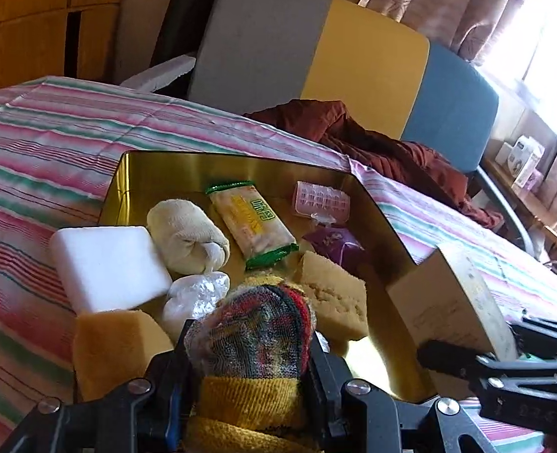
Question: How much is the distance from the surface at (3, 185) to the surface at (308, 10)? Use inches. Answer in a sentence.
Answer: The distance separating the surface at (3, 185) and the surface at (308, 10) is roughly 39.0 in.

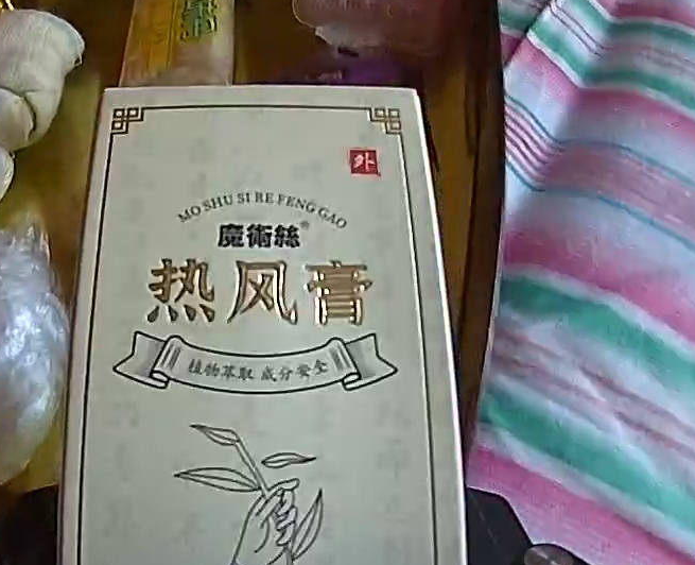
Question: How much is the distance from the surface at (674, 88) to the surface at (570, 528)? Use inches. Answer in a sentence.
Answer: The distance separating the surface at (674, 88) and the surface at (570, 528) is roughly 8.1 in.

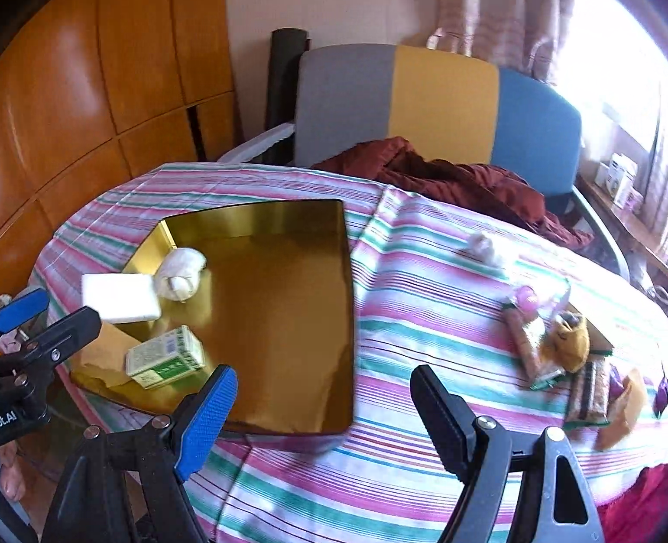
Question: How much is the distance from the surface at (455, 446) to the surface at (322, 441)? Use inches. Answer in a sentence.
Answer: The distance separating the surface at (455, 446) and the surface at (322, 441) is roughly 4.3 in.

